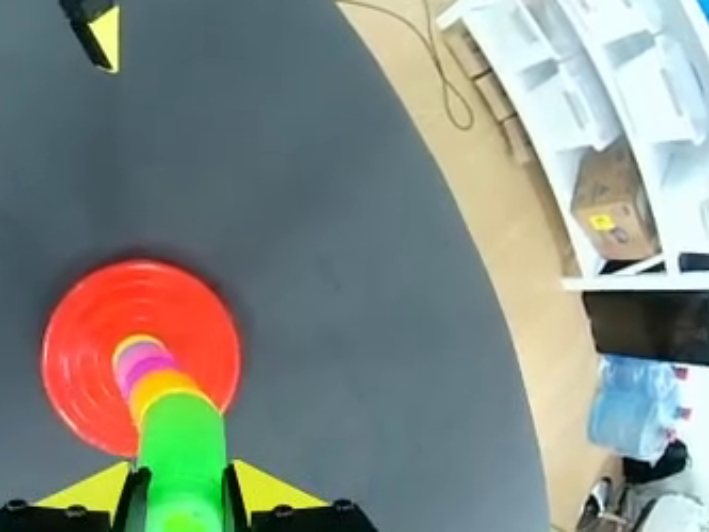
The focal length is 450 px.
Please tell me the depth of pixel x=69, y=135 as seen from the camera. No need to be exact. 32cm
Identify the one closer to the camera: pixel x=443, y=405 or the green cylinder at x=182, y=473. the green cylinder at x=182, y=473
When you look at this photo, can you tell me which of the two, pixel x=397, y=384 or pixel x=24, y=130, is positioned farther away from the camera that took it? pixel x=397, y=384
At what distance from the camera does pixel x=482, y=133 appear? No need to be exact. 154cm
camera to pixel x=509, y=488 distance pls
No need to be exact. 56cm
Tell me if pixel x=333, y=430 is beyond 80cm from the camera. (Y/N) N
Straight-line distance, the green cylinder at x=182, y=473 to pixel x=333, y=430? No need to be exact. 35cm
